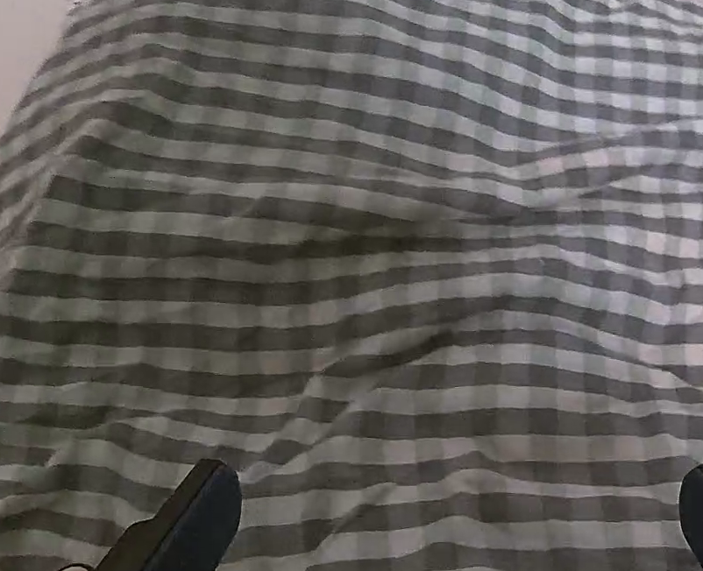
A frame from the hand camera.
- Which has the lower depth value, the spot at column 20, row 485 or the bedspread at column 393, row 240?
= spot at column 20, row 485
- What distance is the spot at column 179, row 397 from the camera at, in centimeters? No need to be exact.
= 19
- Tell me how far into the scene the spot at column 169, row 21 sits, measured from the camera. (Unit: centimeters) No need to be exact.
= 22
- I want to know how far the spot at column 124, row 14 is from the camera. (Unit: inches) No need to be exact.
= 9
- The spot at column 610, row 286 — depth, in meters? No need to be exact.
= 0.19
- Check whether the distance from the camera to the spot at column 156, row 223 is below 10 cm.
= No
